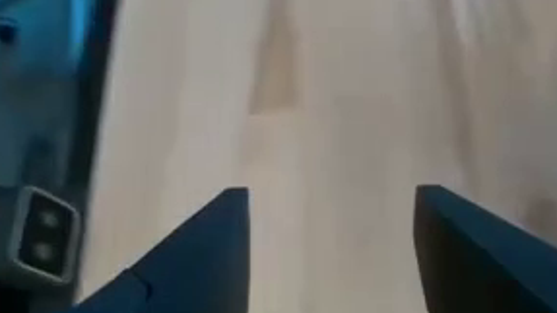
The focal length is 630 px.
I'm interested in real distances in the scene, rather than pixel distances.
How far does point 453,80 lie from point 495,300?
0.28 meters

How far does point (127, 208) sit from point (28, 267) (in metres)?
0.07

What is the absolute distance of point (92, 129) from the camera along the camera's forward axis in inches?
15.91

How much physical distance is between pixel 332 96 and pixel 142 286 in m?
0.29

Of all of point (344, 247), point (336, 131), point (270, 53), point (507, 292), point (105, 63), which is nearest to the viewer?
point (507, 292)

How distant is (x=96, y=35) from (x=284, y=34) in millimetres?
144

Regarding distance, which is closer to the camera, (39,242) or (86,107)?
(39,242)

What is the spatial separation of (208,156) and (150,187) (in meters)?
0.04

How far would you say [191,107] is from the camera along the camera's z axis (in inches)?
15.20

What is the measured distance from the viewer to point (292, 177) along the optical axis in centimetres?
34.5

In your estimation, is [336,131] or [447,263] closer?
[447,263]

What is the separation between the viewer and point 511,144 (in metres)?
0.31

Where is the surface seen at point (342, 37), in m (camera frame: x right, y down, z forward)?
(0.039, -0.071, 0.372)

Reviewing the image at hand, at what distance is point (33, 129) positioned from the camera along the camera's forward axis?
61.80 inches

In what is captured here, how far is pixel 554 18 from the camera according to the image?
334 mm

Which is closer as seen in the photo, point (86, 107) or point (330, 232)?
point (330, 232)

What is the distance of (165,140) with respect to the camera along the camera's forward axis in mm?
382

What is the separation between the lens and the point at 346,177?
1.098 ft

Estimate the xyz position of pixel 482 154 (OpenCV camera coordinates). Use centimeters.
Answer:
(10.3, -0.1, 31.7)

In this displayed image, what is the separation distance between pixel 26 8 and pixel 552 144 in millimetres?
1745

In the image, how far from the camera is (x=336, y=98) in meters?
0.36

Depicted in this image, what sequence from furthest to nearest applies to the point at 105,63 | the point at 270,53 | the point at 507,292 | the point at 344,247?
the point at 105,63, the point at 270,53, the point at 344,247, the point at 507,292

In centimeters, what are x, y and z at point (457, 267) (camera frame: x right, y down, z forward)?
(2.4, 1.5, 8.6)
